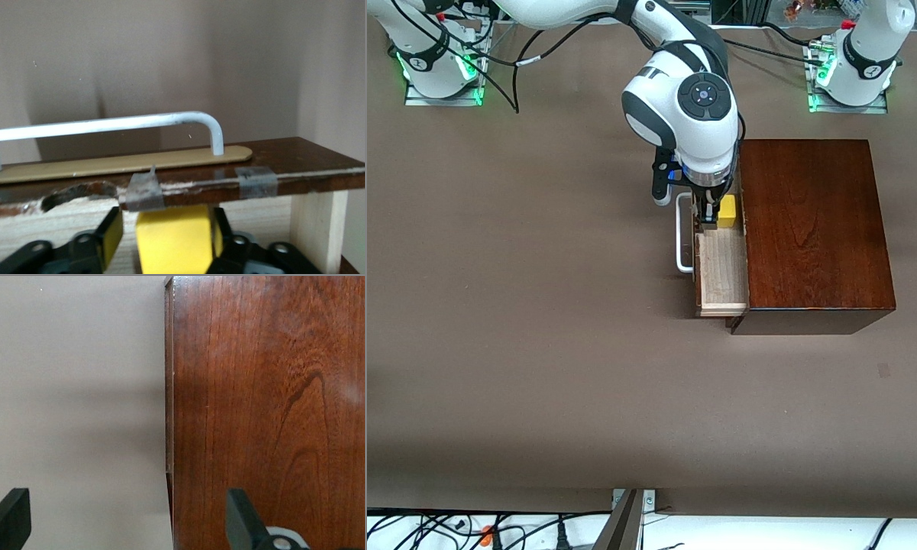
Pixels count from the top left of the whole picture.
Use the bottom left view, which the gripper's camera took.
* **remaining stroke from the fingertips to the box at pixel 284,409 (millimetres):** 205
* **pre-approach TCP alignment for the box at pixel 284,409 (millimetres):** right 160; up 0
